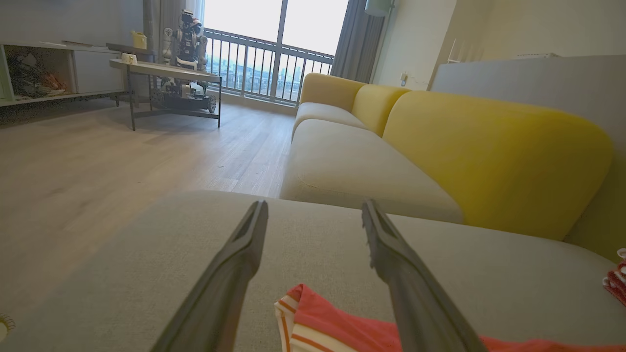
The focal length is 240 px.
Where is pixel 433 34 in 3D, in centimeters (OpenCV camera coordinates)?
(93.7, -119.2, 182.4)

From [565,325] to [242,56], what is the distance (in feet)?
13.735

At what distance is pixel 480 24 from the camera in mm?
1602

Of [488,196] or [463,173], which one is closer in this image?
[488,196]

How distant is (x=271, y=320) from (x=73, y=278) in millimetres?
235

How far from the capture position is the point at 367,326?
247 millimetres

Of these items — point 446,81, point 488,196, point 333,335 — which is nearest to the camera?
point 333,335

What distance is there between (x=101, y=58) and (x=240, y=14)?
7.098 ft

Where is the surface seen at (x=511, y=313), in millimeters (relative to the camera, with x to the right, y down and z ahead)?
(262, 168, 304)

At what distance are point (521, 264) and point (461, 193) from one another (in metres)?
0.441

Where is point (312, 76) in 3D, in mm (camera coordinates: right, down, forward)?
(-8, -1296, 2781)

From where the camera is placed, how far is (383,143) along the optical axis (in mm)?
1352

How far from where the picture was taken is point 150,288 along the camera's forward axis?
25.5 centimetres

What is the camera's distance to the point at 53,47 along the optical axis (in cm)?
151.0

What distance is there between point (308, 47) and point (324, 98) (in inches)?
51.72

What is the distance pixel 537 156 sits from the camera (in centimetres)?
62.6

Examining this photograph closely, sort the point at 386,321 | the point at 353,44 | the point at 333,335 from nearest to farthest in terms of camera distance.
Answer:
the point at 333,335
the point at 386,321
the point at 353,44

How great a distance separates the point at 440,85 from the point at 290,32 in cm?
270.1

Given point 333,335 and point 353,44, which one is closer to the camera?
point 333,335

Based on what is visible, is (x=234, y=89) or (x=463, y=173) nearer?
(x=463, y=173)

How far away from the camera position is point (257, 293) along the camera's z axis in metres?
0.270

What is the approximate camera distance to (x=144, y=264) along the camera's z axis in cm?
28.4

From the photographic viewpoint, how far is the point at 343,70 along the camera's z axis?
3480 mm
